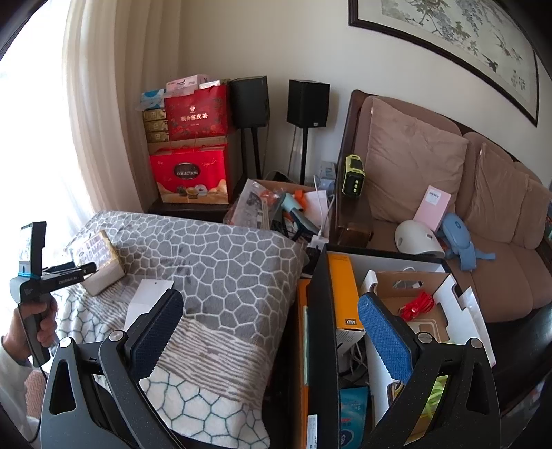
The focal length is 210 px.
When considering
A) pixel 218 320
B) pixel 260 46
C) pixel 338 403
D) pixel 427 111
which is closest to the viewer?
pixel 338 403

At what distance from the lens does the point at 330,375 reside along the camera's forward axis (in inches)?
7.21

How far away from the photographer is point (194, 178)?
0.804 m

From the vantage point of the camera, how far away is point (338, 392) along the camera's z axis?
0.149 m

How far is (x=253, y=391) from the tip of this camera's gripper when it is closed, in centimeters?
19.7

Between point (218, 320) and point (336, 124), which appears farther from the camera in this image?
point (336, 124)

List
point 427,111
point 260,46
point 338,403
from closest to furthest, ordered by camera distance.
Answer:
1. point 338,403
2. point 427,111
3. point 260,46

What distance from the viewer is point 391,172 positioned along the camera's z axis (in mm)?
749

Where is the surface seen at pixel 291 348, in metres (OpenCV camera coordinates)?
(0.039, 0.220, 0.348)

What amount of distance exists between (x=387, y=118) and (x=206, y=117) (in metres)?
0.757

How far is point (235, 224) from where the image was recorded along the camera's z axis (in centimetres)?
70.2

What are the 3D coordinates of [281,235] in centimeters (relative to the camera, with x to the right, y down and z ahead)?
(2.3, 1.3, 44.7)

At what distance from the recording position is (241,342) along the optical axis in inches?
10.40

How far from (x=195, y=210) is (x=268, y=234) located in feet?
1.681

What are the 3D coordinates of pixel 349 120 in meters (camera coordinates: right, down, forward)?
(0.404, -0.557, 0.934)

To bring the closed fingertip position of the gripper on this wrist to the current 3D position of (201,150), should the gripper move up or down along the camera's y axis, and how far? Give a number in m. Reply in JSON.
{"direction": "up", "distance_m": 0.335}

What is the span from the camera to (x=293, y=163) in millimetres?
1149

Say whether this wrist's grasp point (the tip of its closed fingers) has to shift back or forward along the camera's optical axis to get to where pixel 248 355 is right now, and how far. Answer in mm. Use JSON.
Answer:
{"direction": "forward", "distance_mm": 120}

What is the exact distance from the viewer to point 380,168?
765 mm

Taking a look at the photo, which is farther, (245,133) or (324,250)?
(245,133)

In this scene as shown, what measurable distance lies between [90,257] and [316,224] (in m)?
0.720

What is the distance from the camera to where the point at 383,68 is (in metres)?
0.751

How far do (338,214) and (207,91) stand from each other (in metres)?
0.660

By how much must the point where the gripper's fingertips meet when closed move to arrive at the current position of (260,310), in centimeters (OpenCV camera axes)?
(-1.7, 8.7, 17.9)

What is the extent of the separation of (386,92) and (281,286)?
111.7cm

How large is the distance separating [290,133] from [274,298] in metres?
0.963

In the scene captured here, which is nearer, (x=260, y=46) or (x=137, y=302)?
(x=137, y=302)
